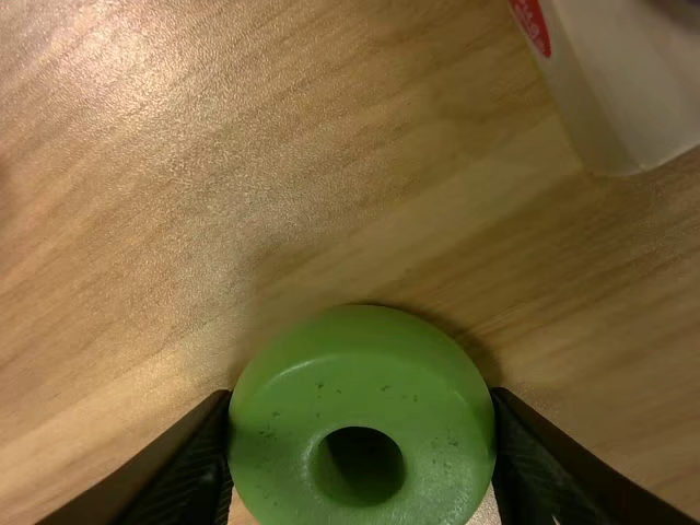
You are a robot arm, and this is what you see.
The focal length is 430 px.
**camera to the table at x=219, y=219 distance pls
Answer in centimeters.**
8.6 cm

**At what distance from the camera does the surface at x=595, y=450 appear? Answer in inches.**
3.9 in

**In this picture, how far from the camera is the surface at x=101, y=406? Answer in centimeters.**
9.9 cm

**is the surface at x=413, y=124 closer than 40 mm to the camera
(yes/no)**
No

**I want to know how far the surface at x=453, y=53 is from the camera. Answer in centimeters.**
7.6 cm

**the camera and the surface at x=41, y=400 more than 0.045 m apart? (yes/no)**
Yes

